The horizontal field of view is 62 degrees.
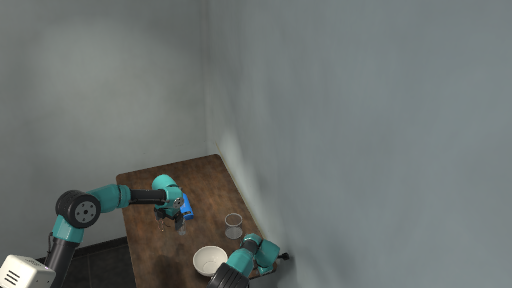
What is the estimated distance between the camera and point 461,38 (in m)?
0.72

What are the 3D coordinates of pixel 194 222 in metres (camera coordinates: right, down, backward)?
(-0.307, 0.392, -2.109)

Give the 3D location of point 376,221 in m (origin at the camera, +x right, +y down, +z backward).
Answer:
(0.311, 0.200, -1.088)

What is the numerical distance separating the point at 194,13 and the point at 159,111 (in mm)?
606

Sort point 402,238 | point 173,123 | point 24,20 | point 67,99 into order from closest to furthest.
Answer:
point 402,238 < point 24,20 < point 67,99 < point 173,123

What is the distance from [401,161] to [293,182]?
0.66 m

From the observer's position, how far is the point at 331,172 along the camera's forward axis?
4.157 feet

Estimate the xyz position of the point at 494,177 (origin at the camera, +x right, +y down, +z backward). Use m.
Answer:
(0.405, 0.057, -0.717)

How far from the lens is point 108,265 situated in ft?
9.15

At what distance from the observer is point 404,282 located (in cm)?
102.5

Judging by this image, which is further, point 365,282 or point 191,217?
point 191,217

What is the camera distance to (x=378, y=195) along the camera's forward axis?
1.06 m

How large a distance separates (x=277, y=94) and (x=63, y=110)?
1.31 meters

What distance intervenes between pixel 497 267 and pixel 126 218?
175.0 cm

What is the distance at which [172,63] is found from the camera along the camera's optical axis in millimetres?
2332

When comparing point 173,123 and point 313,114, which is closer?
point 313,114

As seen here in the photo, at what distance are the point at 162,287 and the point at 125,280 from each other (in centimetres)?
103.1

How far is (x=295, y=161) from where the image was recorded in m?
1.51

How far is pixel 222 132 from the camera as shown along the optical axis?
241.9cm

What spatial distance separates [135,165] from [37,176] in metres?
0.55

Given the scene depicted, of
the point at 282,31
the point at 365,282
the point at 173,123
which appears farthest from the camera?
the point at 173,123

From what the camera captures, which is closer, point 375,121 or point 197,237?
point 375,121

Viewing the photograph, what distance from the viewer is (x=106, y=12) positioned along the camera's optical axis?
205.6 centimetres
